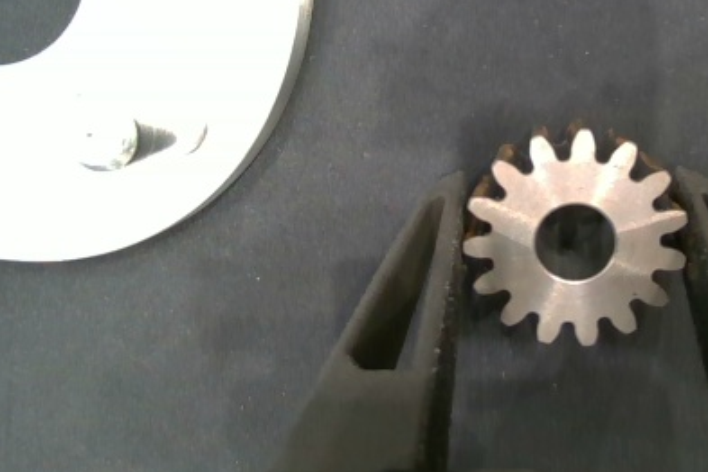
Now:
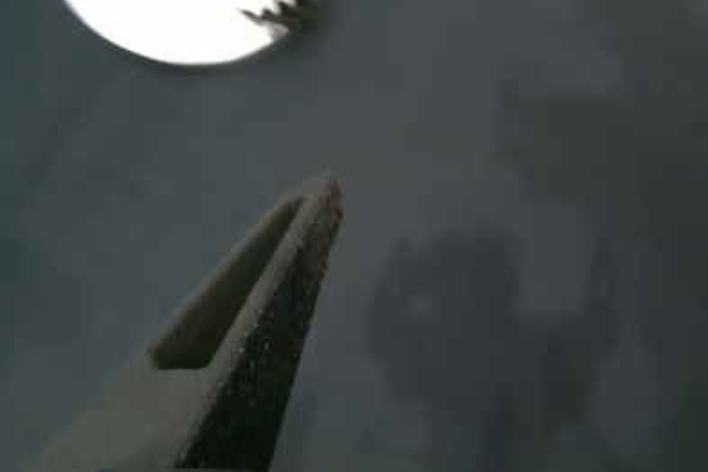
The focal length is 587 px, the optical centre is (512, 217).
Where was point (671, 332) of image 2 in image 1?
out of view
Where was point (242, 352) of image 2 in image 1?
on the gripper
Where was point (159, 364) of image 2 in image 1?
on the gripper
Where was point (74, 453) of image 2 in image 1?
on the gripper
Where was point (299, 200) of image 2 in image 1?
on the gripper
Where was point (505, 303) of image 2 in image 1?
out of view
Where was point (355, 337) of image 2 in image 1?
out of view
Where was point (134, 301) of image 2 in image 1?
out of view
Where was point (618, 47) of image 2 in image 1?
out of view
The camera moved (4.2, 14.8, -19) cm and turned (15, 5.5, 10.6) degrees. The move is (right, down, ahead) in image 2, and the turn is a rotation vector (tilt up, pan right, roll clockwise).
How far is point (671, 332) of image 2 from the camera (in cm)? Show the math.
Match in image 1: out of view, so can't triangulate
Depth by eye ≈ 32.6 cm
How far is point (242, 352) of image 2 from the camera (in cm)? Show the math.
Match in image 1: it moves with the camera, so can't triangulate
Depth by eye ≈ 8.0 cm
